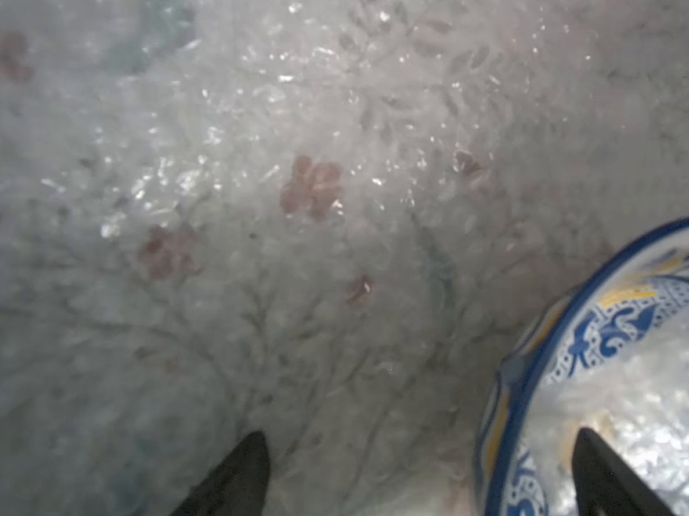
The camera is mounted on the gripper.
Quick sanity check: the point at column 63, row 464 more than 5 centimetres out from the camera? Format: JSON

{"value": true}

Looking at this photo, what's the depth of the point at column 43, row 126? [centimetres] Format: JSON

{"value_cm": 9.7}

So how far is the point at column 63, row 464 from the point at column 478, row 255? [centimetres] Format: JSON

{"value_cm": 11.0}

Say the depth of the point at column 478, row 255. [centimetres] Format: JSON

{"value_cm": 11.6}

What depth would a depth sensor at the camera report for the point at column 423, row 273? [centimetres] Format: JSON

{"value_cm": 11.3}

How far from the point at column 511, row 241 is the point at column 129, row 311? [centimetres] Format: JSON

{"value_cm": 10.4}

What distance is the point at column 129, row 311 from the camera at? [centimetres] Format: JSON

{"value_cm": 10.1}

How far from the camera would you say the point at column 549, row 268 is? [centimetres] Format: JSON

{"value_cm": 12.1}

